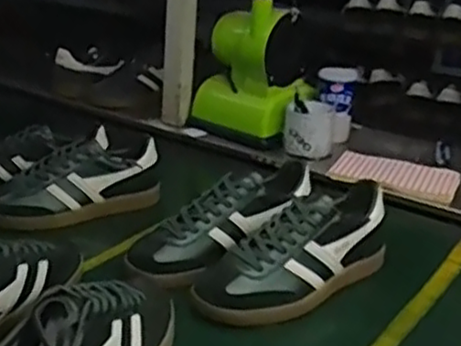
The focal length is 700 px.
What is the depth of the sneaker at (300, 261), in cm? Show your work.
Edges: (194, 304), (382, 191)
True size across the line of sight ≈ 26.1 cm
Size in pixels = √((382 − 194)² + (304 − 191)²) = 219 px
Depth = focal length × true size / size in pixels = 700 × 26.1 / 219 = 83.4 cm
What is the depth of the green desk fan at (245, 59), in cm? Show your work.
Edges: (260, 0), (260, 142)
True size across the line of sight ≈ 25.4 cm
Size in pixels = 142 − 0 = 142 px
Depth = focal length × true size / size in pixels = 700 × 25.4 / 142 = 125.2 cm
